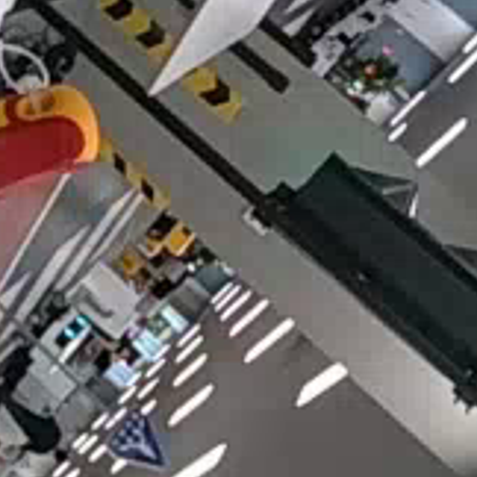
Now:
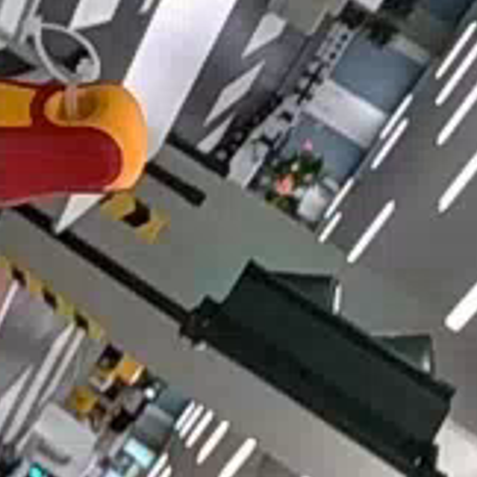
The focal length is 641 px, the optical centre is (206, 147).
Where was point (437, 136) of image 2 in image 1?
out of view
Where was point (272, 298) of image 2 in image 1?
[351, 195]
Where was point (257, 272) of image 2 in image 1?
[340, 166]
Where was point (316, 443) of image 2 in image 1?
[365, 337]
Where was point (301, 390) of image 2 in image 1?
[365, 287]
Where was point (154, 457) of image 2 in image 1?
[188, 325]
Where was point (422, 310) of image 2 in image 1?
out of view
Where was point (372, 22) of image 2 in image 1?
out of view
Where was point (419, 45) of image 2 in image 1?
out of view
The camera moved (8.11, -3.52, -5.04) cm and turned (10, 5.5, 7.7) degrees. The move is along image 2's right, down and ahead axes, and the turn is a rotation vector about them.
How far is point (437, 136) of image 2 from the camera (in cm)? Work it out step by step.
In image 1: out of view, so can't triangulate
Estimated depth ~ 890.7 cm
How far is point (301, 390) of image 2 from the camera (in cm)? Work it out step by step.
In image 1: (365, 287)
Lens distortion: small
Corrected for the turn = (365, 287) rotated by (-10, -5.5, -7.7) degrees = (333, 386)
Disparity in x = 333 - 301 = 32 px
Pixels from centre = 333 - 206 = 127 px
Depth = (focal length * move right - pixels from centre * move ahead) / disparity = (641 * 8.11 - 127 * (-5.04)) / 32 = (5198.51 - (-640.08)) / 32 = 5838.59 / 32 = 182.5 cm
